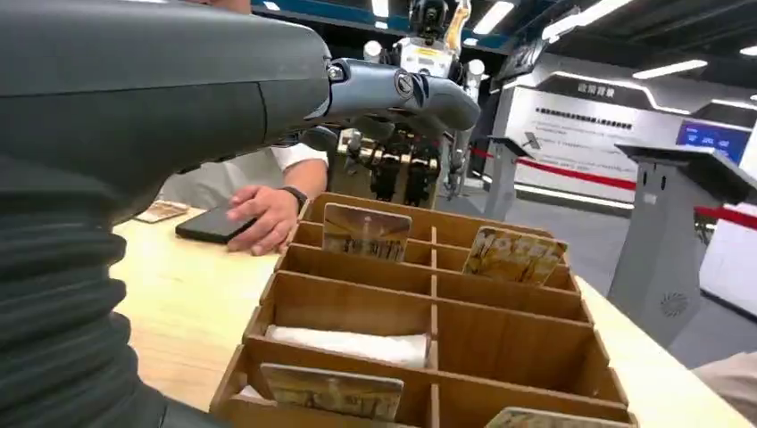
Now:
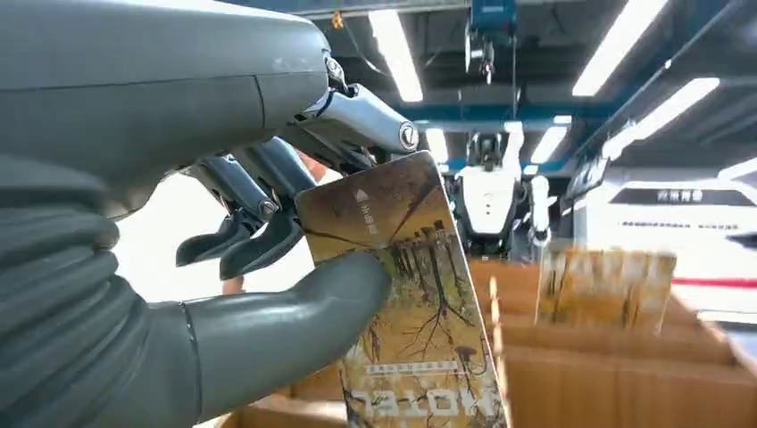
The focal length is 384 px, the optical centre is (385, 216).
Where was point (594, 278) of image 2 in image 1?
[510, 252]
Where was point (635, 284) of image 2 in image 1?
[535, 259]
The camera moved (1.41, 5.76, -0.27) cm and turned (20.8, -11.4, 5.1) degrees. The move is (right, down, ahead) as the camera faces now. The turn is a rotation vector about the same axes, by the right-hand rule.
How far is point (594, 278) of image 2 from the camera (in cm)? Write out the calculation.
Match in image 1: (510, 252)
Lens distortion: small
With the camera's turn undone = (510, 252) rotated by (-20.8, 11.4, -5.1) degrees = (633, 398)
Shift in y = 398 − 278 = 120 px
Pixels from centre = 398 − 216 = 182 px
Depth = (focal length × move down − pixels from centre × move ahead) / shift = (384 × 5.76 − 182 × (-0.27)) / 120 = (2211.84 − (-49.14)) / 120 = 2260.98 / 120 = 18.8 cm
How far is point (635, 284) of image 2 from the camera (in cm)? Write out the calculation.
Match in image 1: (535, 259)
Lens distortion: small
With the camera's turn undone = (535, 259) rotated by (-20.8, 11.4, -5.1) degrees = (669, 407)
Shift in y = 407 − 284 = 123 px
Pixels from centre = 407 − 216 = 191 px
Depth = (focal length × move down − pixels from centre × move ahead) / shift = (384 × 5.76 − 191 × (-0.27)) / 123 = (2211.84 − (-51.57)) / 123 = 2263.41 / 123 = 18.4 cm
